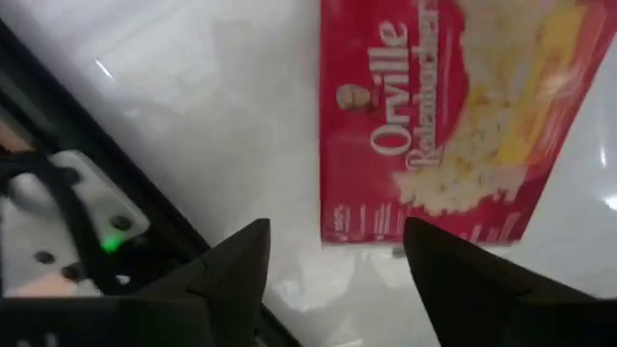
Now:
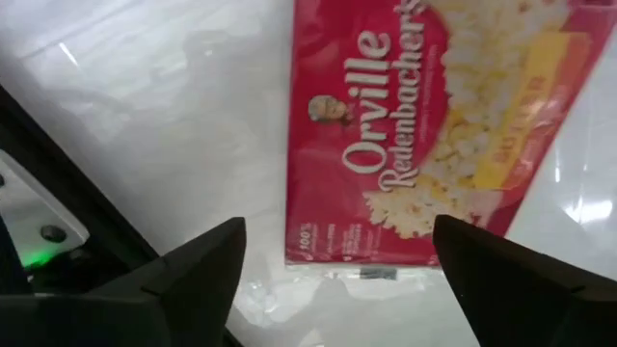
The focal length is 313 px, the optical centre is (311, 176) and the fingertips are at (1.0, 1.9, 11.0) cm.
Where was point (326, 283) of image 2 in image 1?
[359, 265]
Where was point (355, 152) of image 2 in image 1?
[382, 136]
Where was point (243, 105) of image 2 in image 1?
[275, 98]
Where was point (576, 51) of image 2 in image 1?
[592, 22]
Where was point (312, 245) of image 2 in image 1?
[346, 226]
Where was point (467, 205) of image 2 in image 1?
[492, 181]
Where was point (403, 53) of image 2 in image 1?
[421, 39]
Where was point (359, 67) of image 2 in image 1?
[380, 56]
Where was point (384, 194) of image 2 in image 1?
[411, 174]
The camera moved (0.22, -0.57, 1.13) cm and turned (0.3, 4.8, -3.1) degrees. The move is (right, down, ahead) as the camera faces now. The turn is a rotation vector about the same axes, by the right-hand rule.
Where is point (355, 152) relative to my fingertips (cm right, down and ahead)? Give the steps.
In image 1: (382, 136)
Lens distortion: small
Without the rotation = (382, 136) rotated by (-0.3, -4.8, 3.1) degrees = (357, 141)
Parallax in y = 141 − 152 = -11 px
Pixels from centre = 141 − 176 = -35 px
Depth = (focal length × move down − pixels from centre × move ahead) ÷ parallax = (313 × (-0.57) − (-35) × 1.13) ÷ (-11) = (-178.41 − (-39.55)) ÷ (-11) = -138.86 ÷ (-11) = 12.6 cm
Right of the camera = (x − centre x) × depth ÷ focal length = (355 − 311) × 12.6 ÷ 313 = 1.8 cm
Down from the camera = (y − centre y) × depth ÷ focal length = (152 − 176) × 12.6 ÷ 313 = -1.0 cm
Offset = (right, down, depth) − fingertips = (1.8, -1.0, 12.6) − (1.0, 1.9, 11.0) = (0.8, -2.9, 1.6) cm
Is that point where the fingertips would close? no
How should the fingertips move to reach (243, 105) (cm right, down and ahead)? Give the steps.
In image 1: (275, 98)
Lens distortion: small
Without the rotation = (275, 98) rotated by (-0.3, -4.8, 3.1) degrees = (252, 96)
Parallax in x = 252 − 243 = 9 px, too small to triangulate
Estimated depth ≈ 11.9 cm
Right of the camera = (x − centre x) × depth ÷ focal length = (243 − 311) × 11.9 ÷ 313 = -2.6 cm
Down from the camera = (y − centre y) × depth ÷ focal length = (105 − 176) × 11.9 ÷ 313 = -2.7 cm
Offset = (right, down, depth) − fingertips = (-2.6, -2.7, 11.9) − (1.0, 1.9, 11.0) = (-3.6, -4.6, 0.9) cm
Is that point where the fingertips would close? no
